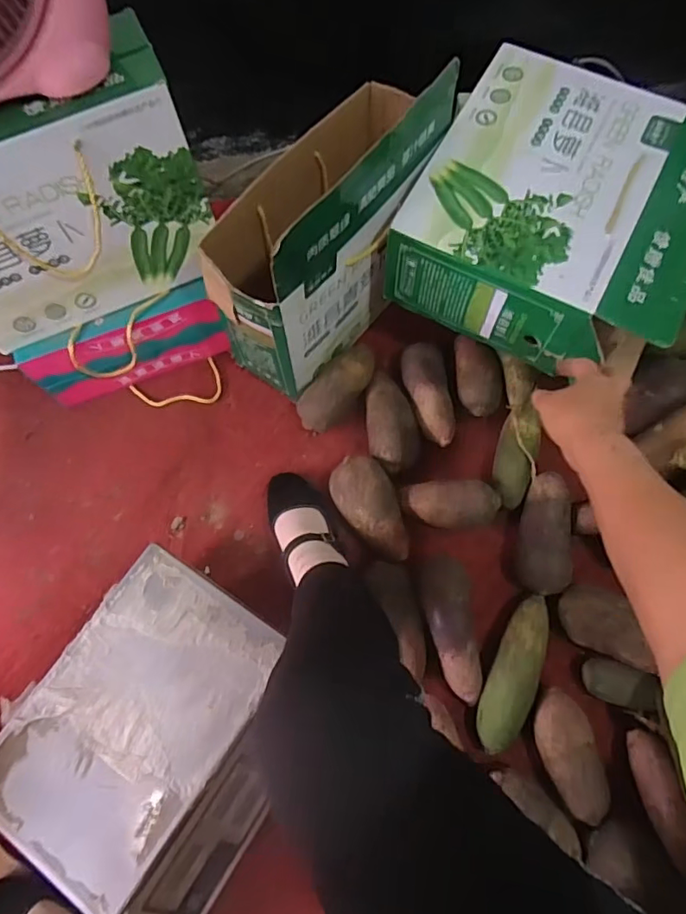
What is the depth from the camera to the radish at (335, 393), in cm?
82.8
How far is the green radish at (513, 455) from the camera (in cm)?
76.4
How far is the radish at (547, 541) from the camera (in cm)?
72.3
